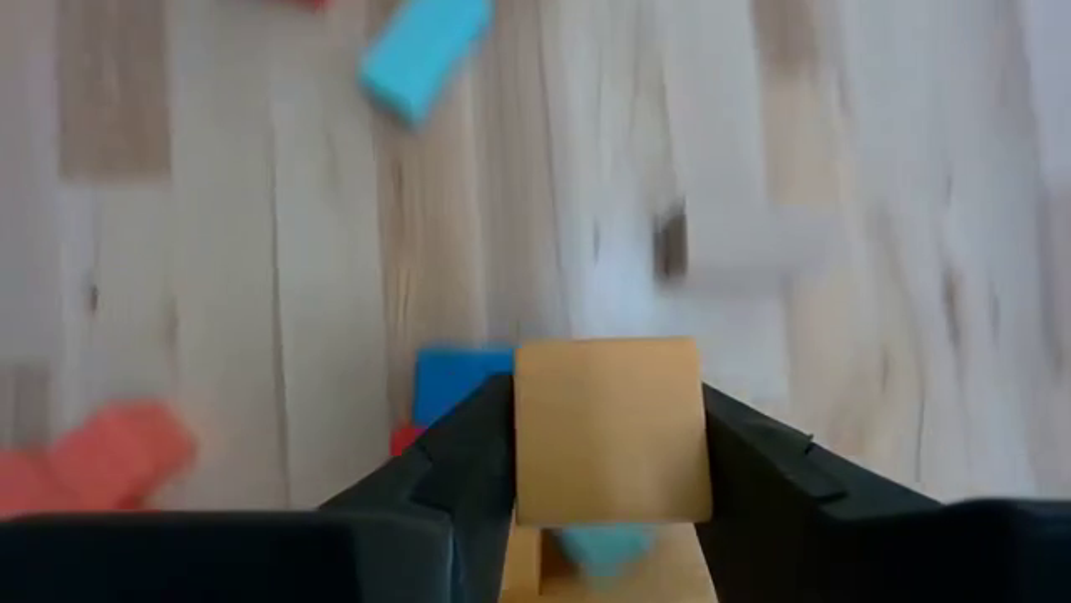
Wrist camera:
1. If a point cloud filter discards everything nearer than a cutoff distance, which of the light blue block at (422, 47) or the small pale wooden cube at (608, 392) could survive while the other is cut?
the light blue block
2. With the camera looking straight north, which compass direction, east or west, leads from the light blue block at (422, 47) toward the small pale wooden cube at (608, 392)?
east
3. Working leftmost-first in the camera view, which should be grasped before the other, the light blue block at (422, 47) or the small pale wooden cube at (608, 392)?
the light blue block
